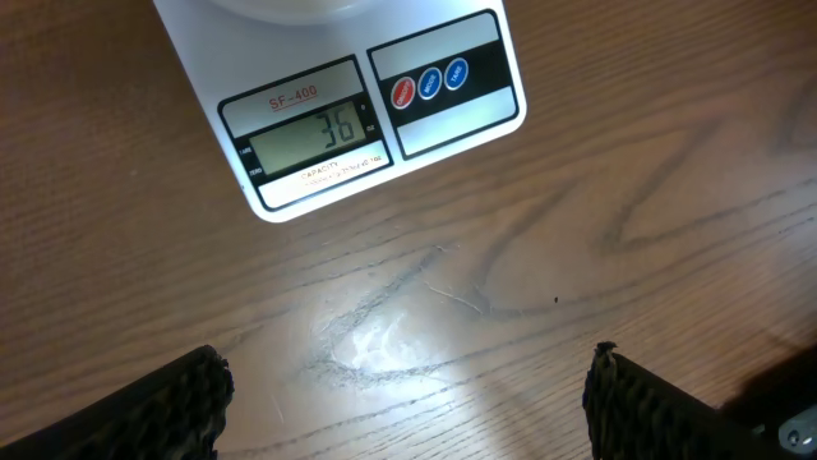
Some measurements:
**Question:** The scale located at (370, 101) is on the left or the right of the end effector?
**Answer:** That's left.

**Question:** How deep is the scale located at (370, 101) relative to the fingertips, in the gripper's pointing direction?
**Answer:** It's 13.6cm.

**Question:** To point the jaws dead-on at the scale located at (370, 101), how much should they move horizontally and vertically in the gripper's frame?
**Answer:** It's 1.9cm to the left and 4.0cm up in the gripper's frame.

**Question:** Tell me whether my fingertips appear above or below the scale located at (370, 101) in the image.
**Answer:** In the image, the fingertips are below the scale located at (370, 101).

